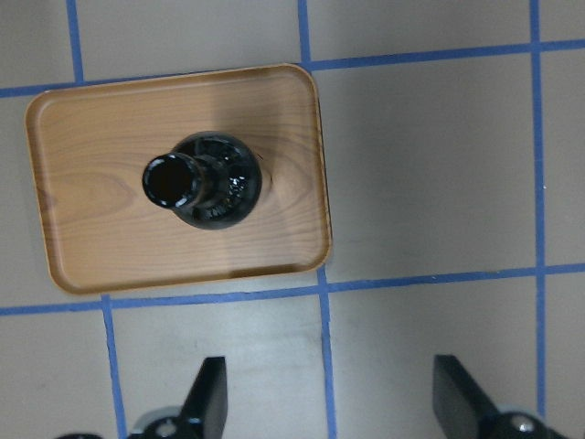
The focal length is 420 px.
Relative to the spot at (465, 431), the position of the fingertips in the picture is higher.
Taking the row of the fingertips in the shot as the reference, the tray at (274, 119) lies above it.
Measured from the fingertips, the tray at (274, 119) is 33.5cm away.
